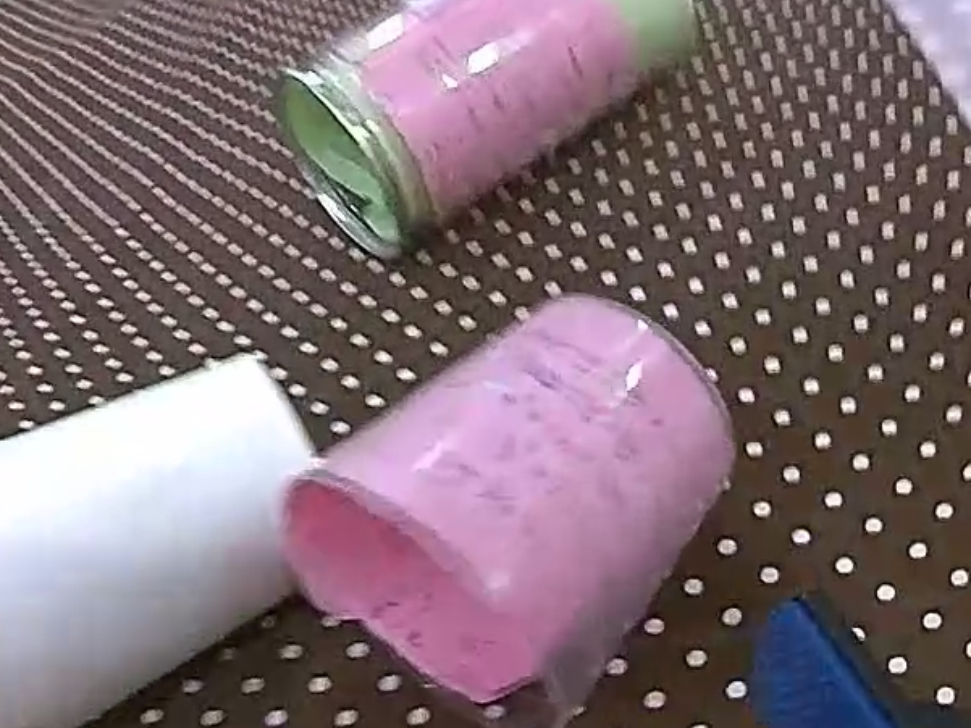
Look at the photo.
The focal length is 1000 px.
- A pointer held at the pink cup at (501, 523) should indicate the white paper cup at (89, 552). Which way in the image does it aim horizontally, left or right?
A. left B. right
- A.
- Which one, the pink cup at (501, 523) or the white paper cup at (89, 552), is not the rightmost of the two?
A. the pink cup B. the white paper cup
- B.
